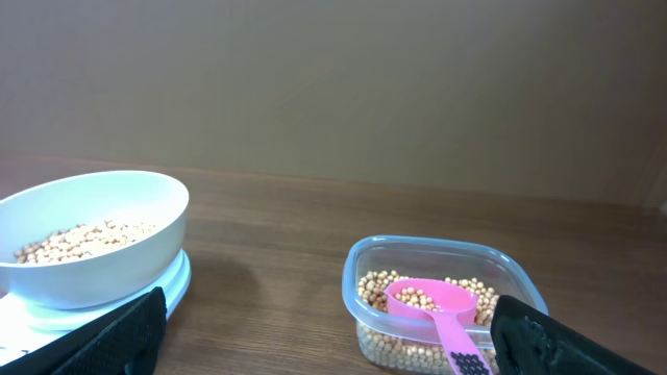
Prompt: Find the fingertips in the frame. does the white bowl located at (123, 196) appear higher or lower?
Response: Higher.

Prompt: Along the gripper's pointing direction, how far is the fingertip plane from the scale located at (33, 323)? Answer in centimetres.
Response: Approx. 12.6cm.

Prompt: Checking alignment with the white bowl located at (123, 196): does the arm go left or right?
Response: Left.

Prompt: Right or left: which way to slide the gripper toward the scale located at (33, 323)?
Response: Left.

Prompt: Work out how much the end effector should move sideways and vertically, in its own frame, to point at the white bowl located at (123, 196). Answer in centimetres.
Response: 23.2cm left, 9.4cm down.

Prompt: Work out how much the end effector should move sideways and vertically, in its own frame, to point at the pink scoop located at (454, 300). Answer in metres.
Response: 0.111m right, 0.148m down.

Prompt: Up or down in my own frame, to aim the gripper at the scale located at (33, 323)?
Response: Down.

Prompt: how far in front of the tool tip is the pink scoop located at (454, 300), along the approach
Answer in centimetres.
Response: Approx. 16.2cm.

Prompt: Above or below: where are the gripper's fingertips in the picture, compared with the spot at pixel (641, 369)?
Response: Above.

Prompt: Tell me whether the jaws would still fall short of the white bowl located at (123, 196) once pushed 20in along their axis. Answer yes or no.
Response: No.

